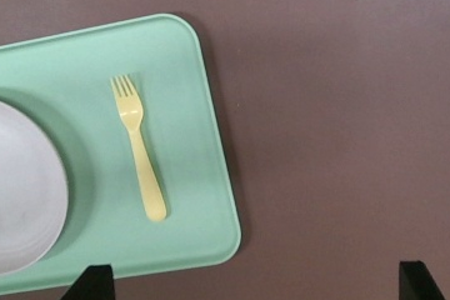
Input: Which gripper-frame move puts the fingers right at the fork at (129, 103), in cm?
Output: 15 centimeters to the left; 1 centimeter up; 33 centimeters forward.
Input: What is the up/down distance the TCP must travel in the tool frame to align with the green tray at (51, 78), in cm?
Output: 4 centimeters up.
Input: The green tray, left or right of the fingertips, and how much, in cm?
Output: 23 centimeters to the left.
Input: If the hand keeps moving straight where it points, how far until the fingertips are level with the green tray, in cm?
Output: 34 centimeters.
